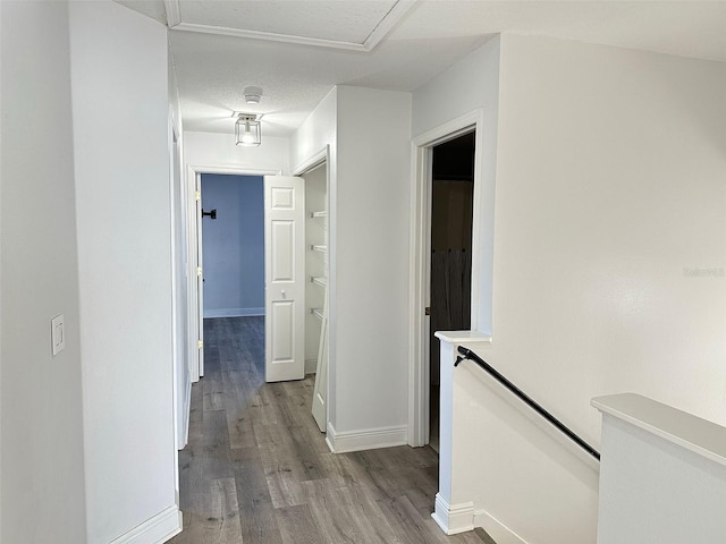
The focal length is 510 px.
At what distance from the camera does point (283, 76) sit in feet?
10.0

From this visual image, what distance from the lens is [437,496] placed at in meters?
2.61

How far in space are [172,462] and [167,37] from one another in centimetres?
194

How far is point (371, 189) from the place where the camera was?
330cm

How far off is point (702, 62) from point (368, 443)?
2976mm

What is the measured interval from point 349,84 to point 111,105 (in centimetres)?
155

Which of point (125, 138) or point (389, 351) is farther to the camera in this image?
point (389, 351)

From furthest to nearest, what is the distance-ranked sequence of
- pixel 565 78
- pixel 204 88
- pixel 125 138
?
pixel 204 88 → pixel 565 78 → pixel 125 138

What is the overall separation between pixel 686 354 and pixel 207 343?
5.29 metres

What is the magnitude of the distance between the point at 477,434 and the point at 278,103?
8.50ft

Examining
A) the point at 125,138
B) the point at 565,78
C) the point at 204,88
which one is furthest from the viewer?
the point at 204,88

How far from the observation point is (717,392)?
2951 millimetres

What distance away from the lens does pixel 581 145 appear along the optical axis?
8.44 feet

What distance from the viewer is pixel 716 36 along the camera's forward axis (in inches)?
96.4

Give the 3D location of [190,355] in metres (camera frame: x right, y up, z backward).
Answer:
(-1.56, -0.75, -4.62)

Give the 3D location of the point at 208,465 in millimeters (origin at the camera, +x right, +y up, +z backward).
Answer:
(-950, -1186, -3148)

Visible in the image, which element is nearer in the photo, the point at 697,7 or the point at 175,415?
the point at 697,7

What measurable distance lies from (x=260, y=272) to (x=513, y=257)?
6.68 metres

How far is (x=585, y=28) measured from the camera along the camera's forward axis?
2340mm

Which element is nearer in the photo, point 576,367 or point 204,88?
point 576,367

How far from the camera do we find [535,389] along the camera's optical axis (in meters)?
2.57

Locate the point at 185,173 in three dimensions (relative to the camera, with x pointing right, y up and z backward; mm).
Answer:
(-1629, 901, -4711)

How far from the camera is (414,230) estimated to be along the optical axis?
3338 millimetres
